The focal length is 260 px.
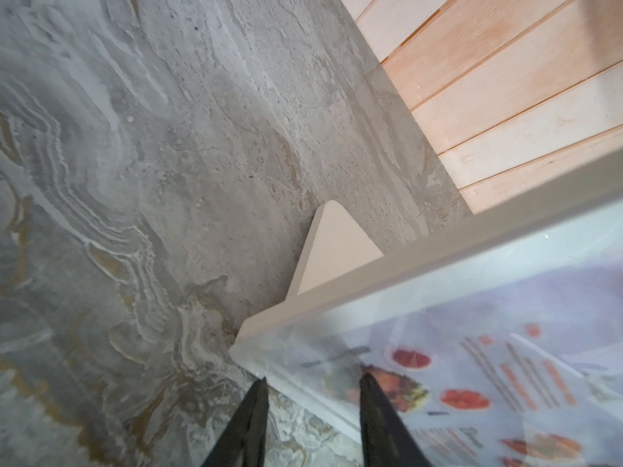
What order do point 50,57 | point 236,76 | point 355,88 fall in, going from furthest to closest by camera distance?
point 355,88 > point 236,76 > point 50,57

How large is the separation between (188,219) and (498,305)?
0.368ft

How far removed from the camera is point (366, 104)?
0.23 meters

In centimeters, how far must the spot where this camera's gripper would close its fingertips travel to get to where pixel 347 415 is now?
3.9

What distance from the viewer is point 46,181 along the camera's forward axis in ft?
0.29

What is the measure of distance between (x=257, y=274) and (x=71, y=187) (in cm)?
7.5

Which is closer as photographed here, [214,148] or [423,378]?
[423,378]

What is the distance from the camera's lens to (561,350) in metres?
0.06

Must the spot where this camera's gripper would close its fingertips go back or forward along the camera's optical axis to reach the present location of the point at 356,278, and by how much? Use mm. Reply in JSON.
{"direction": "back", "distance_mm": 21}

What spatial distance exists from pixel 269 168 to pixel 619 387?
0.15m

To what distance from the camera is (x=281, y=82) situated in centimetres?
17.1

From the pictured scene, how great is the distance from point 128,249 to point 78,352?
34mm

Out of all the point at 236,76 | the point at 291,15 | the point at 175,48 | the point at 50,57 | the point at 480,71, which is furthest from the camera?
the point at 480,71

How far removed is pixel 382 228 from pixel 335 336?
0.14 meters

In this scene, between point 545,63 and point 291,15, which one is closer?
point 291,15

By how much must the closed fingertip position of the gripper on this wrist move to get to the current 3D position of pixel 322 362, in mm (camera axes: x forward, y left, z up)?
(-1, -3, 9)

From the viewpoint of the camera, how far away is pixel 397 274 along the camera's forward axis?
6.2 centimetres

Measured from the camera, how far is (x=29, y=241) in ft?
0.27

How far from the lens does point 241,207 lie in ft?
0.43

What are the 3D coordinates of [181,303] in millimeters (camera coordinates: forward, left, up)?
(104, 52, -26)

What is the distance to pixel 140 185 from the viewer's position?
0.10 m

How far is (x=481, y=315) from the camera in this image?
0.201 ft

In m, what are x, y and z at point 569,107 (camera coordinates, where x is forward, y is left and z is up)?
(0.259, -0.256, 0.117)

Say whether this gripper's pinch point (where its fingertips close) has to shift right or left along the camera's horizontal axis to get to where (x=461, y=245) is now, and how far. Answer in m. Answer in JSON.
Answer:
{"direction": "right", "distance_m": 0.030}

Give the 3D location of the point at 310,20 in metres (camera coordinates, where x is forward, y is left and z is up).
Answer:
(0.210, 0.001, 0.158)

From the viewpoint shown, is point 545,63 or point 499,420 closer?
point 499,420

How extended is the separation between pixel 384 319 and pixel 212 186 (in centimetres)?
9.5
